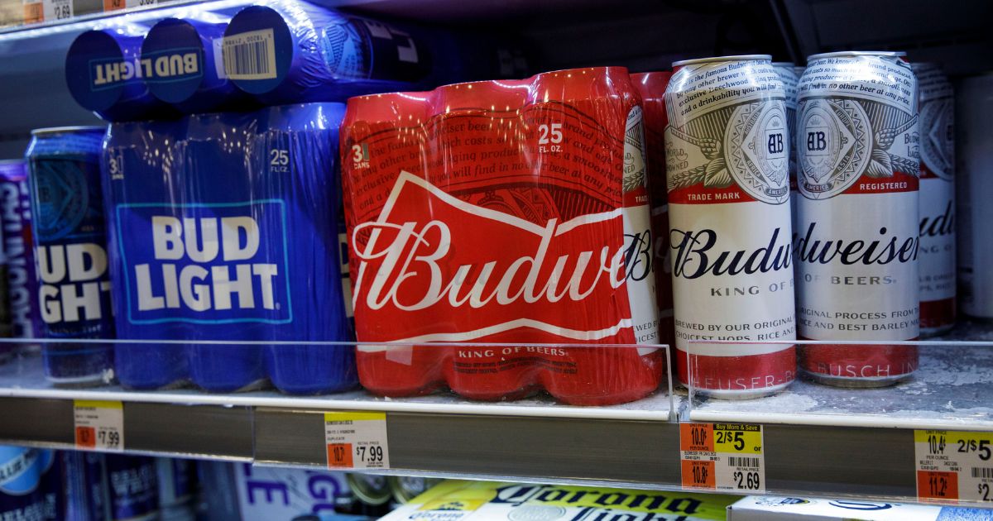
how wide would u say the red budweiser packaging @ (505, 240) is
Answer: Around 203 mm across.
Okay, the blue pack of cans @ (229, 248) versus the silver beer can @ (731, 224): which one's closer to the camera?
Answer: the silver beer can
Find the real distance, not the image one, between the blue pack of cans @ (229, 248) and the silver beer can @ (731, 224).
Answer: Roughly 342 mm.
The silver beer can @ (731, 224), length end to end?
Answer: I'd say 197 mm.
I'm curious how long the blue beer can @ (129, 207) is.
Answer: My estimate is 186 mm.
What distance separates the red budweiser packaging @ (505, 240) from the camera?
Answer: Estimated at 719 mm.
